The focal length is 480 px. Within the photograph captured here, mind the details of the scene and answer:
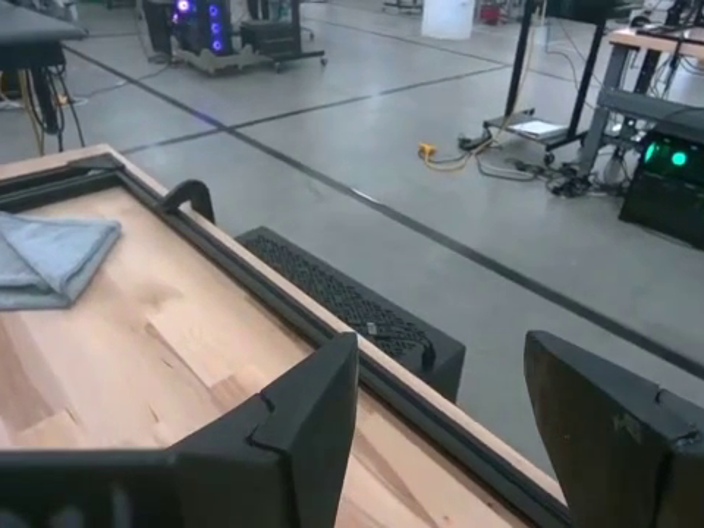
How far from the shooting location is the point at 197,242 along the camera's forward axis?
597 mm

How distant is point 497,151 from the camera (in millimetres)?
3174

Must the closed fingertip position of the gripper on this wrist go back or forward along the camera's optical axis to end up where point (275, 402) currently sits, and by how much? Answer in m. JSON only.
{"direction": "back", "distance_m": 0.036}

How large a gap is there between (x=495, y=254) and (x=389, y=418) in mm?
1887

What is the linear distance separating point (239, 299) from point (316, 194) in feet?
6.983

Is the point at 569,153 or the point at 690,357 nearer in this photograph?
the point at 690,357

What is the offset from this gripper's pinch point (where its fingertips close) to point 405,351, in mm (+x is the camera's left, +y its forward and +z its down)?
(-74, 717, 133)

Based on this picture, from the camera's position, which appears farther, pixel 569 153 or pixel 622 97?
pixel 569 153

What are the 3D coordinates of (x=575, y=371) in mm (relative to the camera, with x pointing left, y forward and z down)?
(-38, 77, 18)

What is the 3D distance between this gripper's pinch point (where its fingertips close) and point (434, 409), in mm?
298

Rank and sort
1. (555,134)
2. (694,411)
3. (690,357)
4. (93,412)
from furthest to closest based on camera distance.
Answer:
(555,134) > (690,357) > (93,412) > (694,411)

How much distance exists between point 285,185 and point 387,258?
0.883 m

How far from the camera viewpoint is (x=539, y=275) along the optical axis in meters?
2.034

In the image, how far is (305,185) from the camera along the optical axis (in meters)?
2.686

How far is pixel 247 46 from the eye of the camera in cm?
444.3

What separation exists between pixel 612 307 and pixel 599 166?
4.513 ft

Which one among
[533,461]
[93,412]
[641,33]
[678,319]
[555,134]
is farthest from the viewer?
[555,134]

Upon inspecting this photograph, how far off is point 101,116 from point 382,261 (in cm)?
258.4

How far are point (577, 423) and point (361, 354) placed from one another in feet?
1.202

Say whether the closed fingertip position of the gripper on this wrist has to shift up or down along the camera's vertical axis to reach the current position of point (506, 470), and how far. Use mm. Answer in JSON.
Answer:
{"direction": "down", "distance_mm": 132}

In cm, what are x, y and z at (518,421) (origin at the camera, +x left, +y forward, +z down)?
(-50.9, 140.8, 48.2)

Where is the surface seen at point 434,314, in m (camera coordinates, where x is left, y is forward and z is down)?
(-0.321, 1.813, 0.195)

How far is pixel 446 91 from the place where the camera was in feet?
13.863

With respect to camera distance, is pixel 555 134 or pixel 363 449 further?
pixel 555 134

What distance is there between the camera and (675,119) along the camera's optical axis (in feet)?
7.212

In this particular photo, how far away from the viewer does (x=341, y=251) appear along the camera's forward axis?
2174 millimetres

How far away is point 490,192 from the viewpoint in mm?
2679
